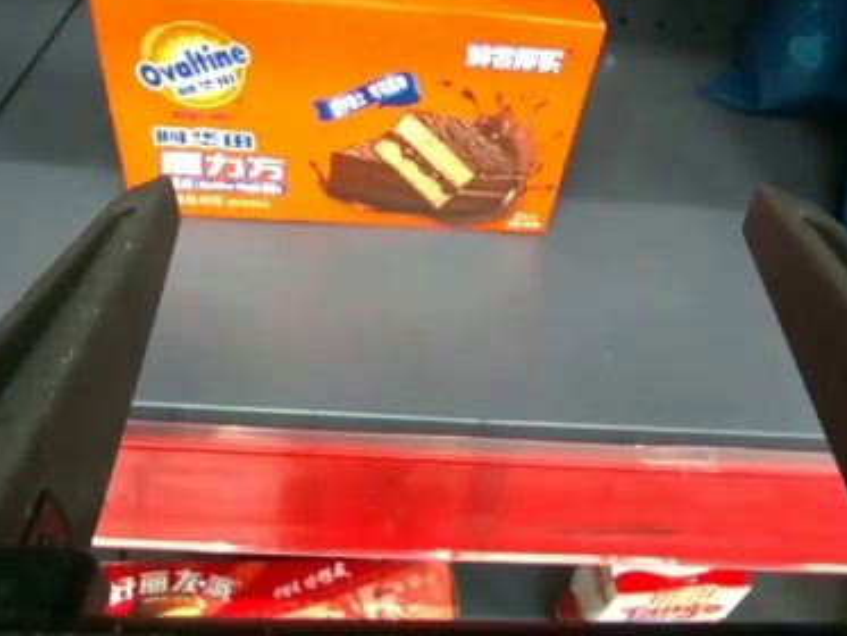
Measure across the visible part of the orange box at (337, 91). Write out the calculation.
True size ~ 17.2 cm
Opposite edges: (105, 72), (580, 111)
Apparent size = sqrt((580 - 105)**2 + (111 - 72)**2) = 477 px
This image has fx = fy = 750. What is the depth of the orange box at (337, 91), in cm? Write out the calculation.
Distance from the camera = focal length * true size / apparent size = 750 * 17.2 / 477 = 27.0 cm
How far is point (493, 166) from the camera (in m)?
0.300
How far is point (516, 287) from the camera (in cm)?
30.2
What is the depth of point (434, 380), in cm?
26.2
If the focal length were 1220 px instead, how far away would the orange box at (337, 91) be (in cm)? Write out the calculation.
Distance from the camera = focal length * true size / apparent size = 1220 * 17.2 / 477 = 44.0 cm
